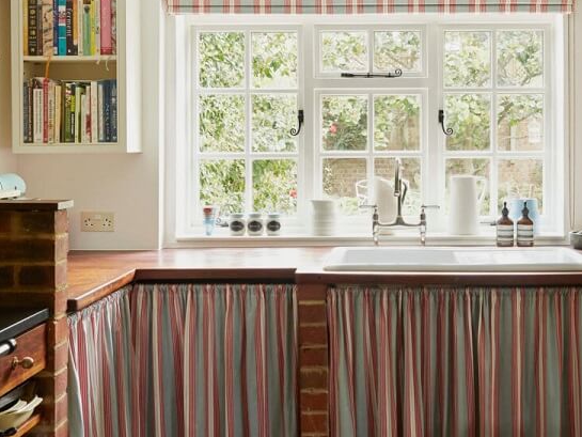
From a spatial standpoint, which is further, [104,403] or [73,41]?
[73,41]

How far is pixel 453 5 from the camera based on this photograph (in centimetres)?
326

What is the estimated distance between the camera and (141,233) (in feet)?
11.5

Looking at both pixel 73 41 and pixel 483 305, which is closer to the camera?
pixel 483 305

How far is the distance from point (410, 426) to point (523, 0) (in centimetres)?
190

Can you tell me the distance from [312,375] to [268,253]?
0.66 meters

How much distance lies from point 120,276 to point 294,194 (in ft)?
3.66

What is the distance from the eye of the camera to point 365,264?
3017mm

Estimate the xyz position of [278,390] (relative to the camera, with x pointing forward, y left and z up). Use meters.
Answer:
(2.87, 0.04, -0.63)

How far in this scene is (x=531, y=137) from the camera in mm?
3474

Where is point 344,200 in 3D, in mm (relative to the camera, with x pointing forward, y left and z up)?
(3599, -262, 91)

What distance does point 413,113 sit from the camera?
139 inches

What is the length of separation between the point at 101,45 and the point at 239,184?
895mm

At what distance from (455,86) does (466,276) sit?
1.19 metres

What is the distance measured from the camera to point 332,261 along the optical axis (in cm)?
295

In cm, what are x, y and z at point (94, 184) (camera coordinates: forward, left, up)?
(353, 88, 17)

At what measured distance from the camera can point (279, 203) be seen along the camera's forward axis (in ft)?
12.0

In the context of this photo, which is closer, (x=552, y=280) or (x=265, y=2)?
(x=552, y=280)

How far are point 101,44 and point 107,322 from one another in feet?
4.08

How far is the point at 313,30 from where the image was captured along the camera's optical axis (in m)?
3.53

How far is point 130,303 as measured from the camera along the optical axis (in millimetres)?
2932
